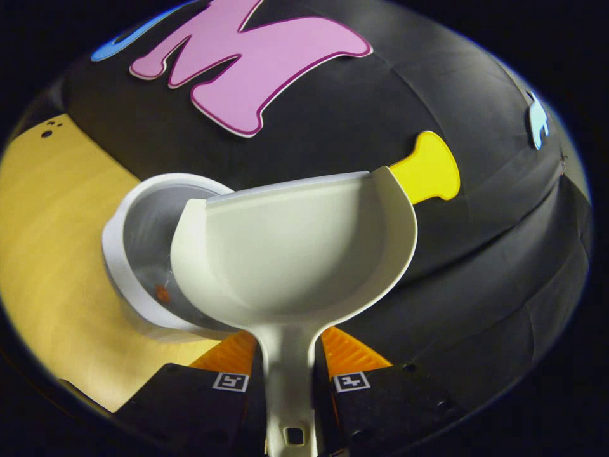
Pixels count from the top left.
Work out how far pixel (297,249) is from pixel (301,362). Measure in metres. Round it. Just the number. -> 0.10
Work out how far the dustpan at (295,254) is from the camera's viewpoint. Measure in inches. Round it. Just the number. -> 7
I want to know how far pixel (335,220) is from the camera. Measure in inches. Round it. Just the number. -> 7
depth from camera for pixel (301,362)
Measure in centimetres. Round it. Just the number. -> 9
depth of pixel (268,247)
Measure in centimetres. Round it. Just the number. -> 17
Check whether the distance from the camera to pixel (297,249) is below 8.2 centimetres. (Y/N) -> N
